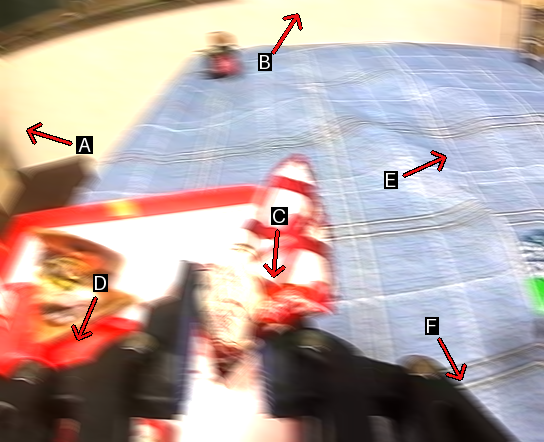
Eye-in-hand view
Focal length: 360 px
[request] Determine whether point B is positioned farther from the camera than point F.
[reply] yes
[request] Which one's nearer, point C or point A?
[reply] point C
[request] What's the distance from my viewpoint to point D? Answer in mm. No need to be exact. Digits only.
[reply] 224
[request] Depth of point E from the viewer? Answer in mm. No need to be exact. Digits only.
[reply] 385
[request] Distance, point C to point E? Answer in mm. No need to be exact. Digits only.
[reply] 374
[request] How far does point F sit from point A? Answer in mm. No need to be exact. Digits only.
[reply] 2128
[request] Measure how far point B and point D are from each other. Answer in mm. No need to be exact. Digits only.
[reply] 1392
